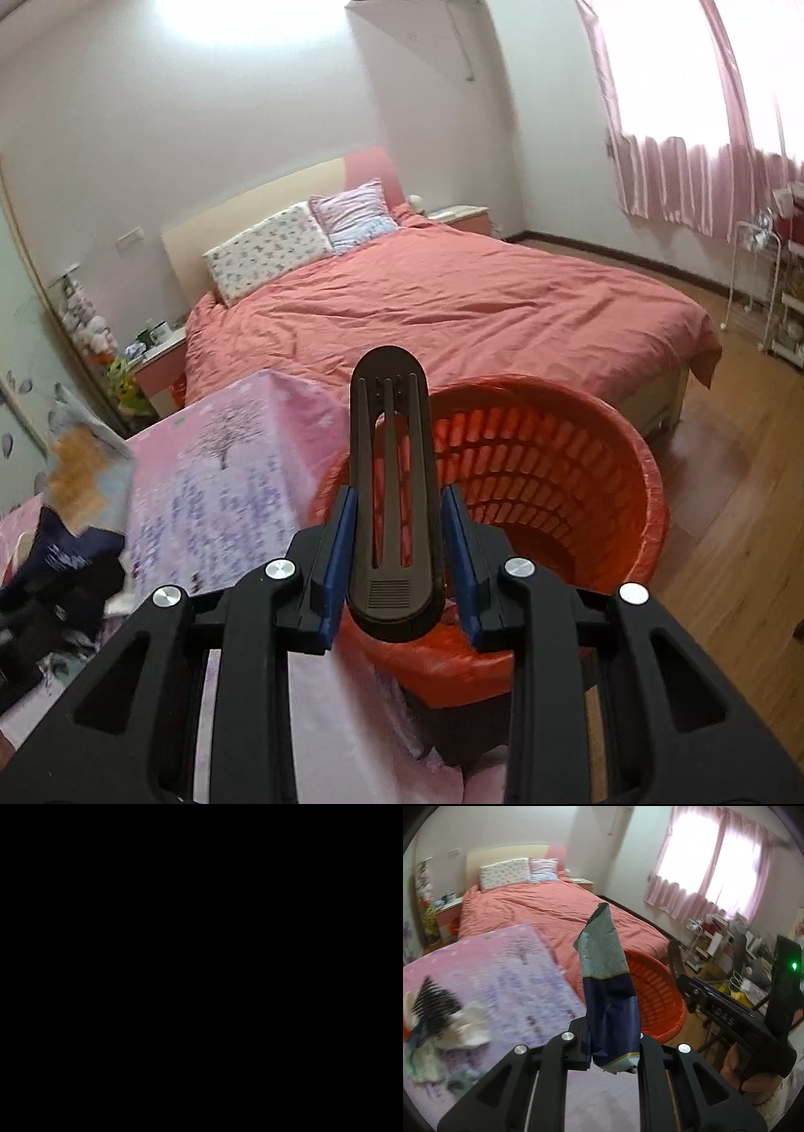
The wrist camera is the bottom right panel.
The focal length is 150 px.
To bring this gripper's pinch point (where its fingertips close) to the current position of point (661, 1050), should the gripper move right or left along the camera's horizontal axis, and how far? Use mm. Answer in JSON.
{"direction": "right", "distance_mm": 30}

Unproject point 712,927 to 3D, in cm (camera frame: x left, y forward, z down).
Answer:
(-129.3, 143.3, -50.2)

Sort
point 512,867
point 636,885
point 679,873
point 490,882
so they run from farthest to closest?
point 636,885 → point 679,873 → point 512,867 → point 490,882

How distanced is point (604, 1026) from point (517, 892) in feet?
5.655

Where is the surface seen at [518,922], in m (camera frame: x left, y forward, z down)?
(0.558, 0.880, -0.316)

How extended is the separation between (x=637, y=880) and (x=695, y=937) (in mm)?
1409

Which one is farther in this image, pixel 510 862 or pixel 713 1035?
pixel 510 862

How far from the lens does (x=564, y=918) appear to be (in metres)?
1.025

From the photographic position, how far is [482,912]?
2.913 feet

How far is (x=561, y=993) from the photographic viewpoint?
0.897ft

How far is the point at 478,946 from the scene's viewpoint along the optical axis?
11.87 inches

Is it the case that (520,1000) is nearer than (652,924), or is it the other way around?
(520,1000)

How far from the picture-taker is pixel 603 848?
7.080ft

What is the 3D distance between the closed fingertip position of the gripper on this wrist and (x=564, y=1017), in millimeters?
133

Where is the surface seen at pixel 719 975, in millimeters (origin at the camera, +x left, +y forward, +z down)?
(-1385, 1448, 74)

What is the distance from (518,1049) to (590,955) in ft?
0.213

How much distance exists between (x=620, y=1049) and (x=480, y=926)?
1148mm

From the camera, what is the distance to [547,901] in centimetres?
123.1

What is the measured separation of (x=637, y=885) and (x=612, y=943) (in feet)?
9.088

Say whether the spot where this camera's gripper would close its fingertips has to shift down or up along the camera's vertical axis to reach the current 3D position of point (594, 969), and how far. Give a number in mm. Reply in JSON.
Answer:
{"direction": "up", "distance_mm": 35}

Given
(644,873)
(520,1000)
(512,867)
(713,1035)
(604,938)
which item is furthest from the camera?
(644,873)

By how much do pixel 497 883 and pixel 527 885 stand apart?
1.281 ft

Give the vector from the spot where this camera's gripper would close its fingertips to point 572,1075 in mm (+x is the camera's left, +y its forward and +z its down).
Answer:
(42, 42, 111)

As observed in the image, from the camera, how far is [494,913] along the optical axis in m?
0.908

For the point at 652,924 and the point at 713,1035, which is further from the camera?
the point at 652,924

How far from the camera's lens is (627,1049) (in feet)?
0.220

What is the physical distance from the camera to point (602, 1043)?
7.5 cm
